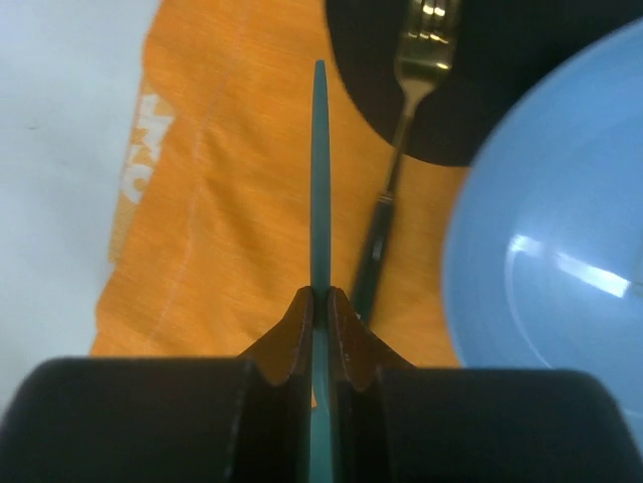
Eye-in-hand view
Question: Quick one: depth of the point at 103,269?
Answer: ~10 in.

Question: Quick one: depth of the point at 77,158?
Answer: ~10 in.

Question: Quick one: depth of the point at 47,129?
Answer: ~10 in.

